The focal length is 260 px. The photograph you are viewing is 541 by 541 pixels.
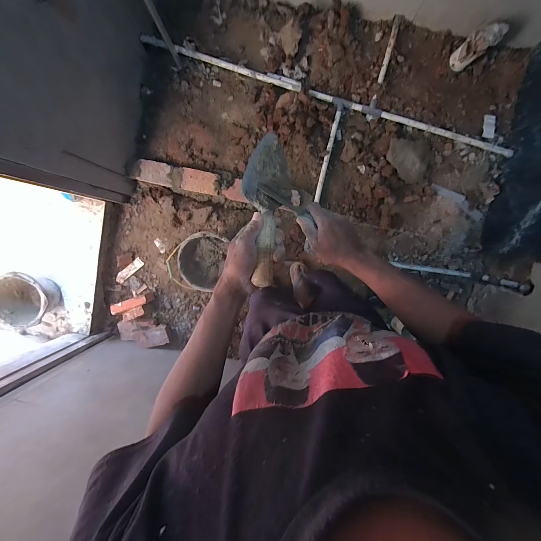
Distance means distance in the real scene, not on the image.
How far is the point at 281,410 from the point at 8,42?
1.19m

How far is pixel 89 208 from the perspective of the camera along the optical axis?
1.33m

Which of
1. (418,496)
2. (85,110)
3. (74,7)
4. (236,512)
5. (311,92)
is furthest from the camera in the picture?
(311,92)

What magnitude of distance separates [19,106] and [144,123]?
61.8cm

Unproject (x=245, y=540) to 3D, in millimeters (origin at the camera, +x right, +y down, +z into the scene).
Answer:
(-14, 153, 152)

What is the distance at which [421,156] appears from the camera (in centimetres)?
131.5

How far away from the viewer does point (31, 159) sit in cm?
92.1

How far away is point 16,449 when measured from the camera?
30.59 inches

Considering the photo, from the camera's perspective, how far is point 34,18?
790 millimetres

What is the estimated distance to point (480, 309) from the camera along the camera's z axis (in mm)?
1295

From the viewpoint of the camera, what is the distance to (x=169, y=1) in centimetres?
119.2

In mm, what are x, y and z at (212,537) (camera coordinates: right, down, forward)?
(-34, 159, 160)

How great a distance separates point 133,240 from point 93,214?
215 millimetres

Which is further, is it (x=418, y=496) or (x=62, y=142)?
(x=62, y=142)

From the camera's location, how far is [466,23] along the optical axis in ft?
3.80

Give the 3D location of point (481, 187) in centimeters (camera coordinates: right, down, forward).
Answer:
(108.3, -42.7, 131.8)

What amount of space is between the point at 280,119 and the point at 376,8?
0.67 meters

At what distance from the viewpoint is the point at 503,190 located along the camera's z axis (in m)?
1.22

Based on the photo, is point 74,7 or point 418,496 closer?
point 418,496

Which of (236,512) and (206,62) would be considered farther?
(206,62)

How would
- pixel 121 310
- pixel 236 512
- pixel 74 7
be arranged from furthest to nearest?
pixel 121 310, pixel 74 7, pixel 236 512

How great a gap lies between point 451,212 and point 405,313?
1.25m

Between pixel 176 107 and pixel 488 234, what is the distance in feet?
5.49
